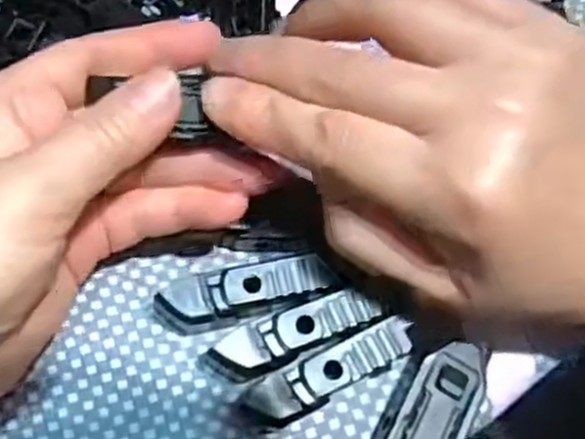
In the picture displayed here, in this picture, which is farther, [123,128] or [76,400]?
[76,400]

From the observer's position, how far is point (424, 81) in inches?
7.62

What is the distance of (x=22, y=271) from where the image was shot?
185 millimetres

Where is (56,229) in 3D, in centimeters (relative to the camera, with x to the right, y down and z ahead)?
(-5.9, 0.2, 18.8)

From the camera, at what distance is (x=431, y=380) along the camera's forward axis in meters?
0.243

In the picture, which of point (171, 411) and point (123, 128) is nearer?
point (123, 128)

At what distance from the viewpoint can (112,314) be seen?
251 mm

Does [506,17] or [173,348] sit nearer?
[506,17]

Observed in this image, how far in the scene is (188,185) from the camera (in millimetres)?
229

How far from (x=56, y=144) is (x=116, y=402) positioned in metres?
0.092

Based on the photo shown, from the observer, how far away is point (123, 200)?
234 millimetres

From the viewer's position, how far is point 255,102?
0.206 meters

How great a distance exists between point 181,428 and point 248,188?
0.254ft

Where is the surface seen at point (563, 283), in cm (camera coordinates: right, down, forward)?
(6.7, 1.5, 20.2)

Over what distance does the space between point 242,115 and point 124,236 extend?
5.8 cm

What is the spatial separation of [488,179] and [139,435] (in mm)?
132

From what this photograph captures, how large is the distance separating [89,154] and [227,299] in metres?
0.068

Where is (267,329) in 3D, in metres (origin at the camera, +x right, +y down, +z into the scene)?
(-0.008, 0.033, 0.234)

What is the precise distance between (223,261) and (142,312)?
0.105 ft

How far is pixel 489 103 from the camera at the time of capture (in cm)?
18.6

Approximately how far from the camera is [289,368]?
9.14 inches
